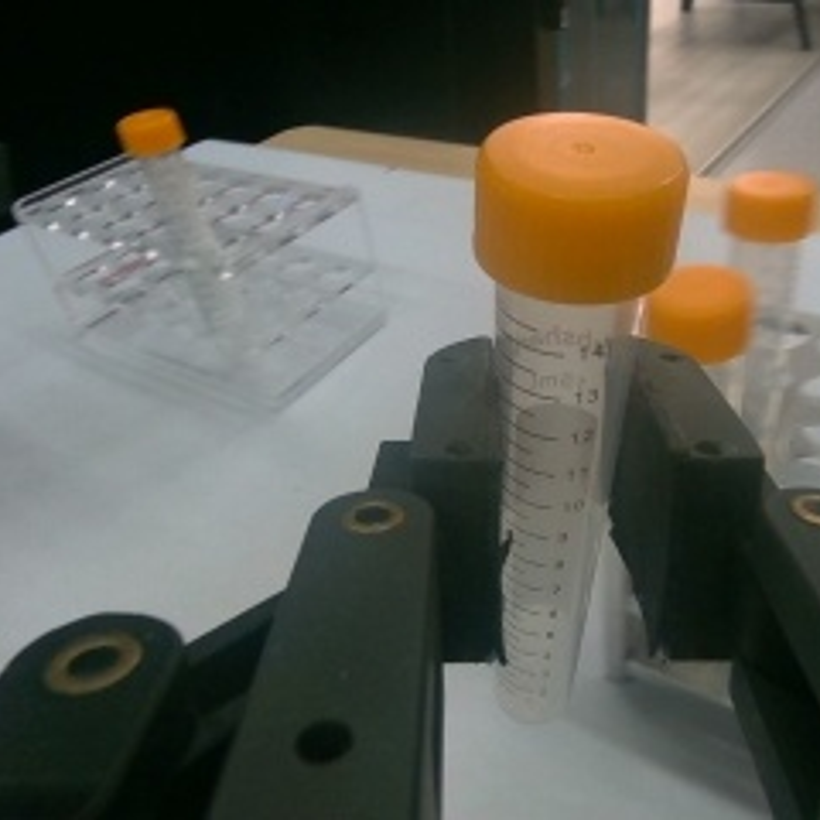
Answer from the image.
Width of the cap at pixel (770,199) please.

around 0.8 inches

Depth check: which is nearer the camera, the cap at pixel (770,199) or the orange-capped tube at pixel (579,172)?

the orange-capped tube

